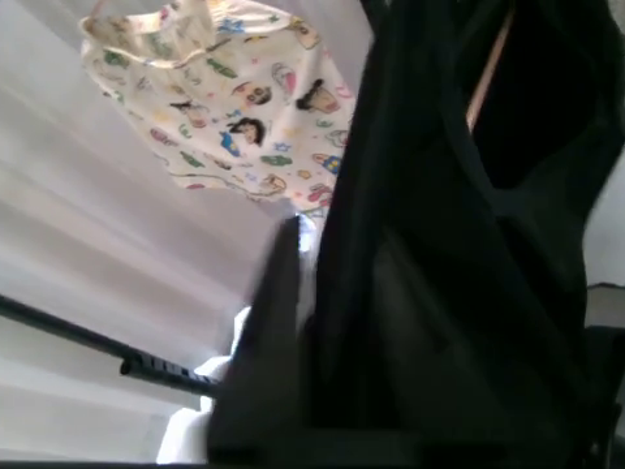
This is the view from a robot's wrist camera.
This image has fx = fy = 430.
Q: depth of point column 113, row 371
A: It's roughly 114.2 centimeters from the lens.
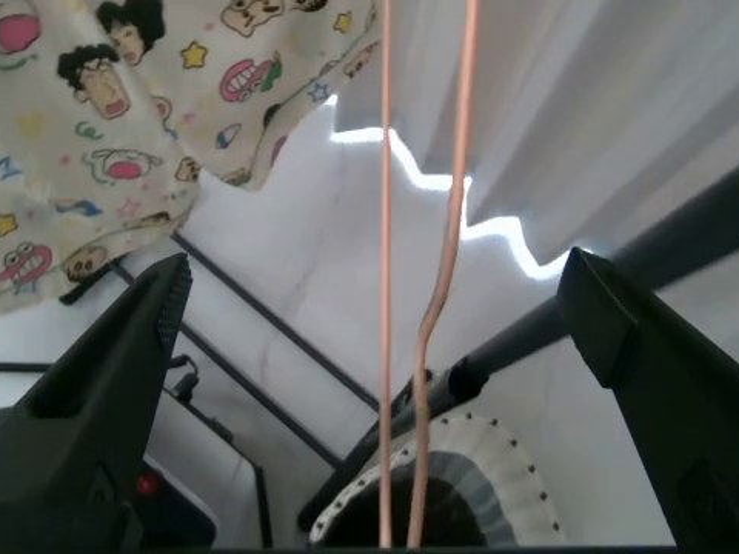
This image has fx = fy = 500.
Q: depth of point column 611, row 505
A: It's roughly 109.0 centimeters from the lens.
